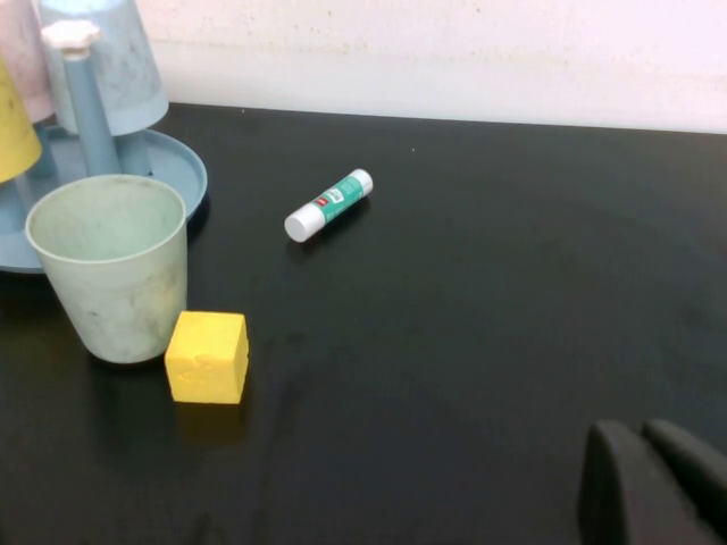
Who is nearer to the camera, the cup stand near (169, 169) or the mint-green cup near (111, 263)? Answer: the mint-green cup
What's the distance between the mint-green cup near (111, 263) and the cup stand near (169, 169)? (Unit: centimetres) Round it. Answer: about 22 cm
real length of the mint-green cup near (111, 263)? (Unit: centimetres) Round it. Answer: about 11 cm
